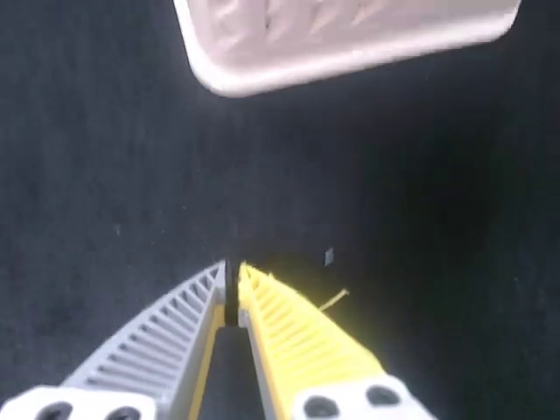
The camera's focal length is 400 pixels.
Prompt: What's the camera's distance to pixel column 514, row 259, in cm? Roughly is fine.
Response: Approximately 15 cm.

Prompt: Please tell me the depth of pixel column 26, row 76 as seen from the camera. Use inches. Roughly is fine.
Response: About 6 in from the camera.

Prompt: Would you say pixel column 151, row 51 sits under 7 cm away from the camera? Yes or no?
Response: No.

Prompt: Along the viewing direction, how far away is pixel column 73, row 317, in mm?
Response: Roughly 144 mm from the viewpoint.

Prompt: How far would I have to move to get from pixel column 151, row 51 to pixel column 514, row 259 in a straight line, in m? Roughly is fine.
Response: Straight line: 0.17 m.

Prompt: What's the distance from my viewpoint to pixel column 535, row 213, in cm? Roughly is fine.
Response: I'd say 16 cm.

